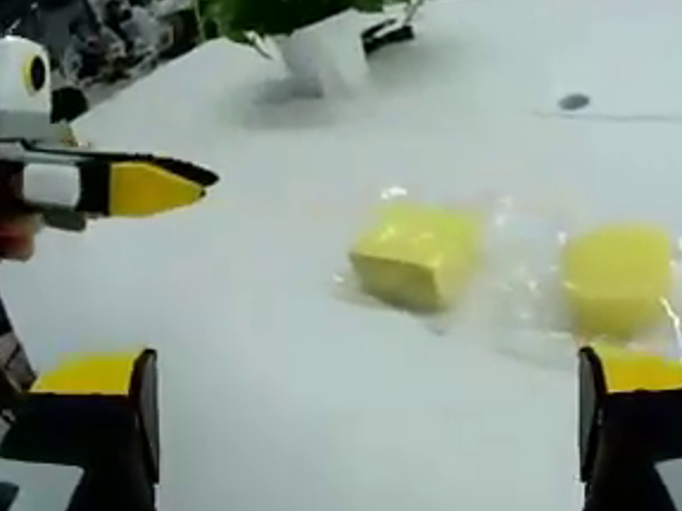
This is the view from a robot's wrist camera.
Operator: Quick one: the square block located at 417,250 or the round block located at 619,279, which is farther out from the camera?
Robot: The square block
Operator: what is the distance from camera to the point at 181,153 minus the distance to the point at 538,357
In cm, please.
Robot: 56.1 cm
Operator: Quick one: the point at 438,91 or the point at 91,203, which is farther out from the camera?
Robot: The point at 438,91
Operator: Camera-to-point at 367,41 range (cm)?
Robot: 94.6 cm
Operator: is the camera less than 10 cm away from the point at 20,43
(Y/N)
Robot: N
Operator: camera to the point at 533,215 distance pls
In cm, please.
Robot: 41.1 cm
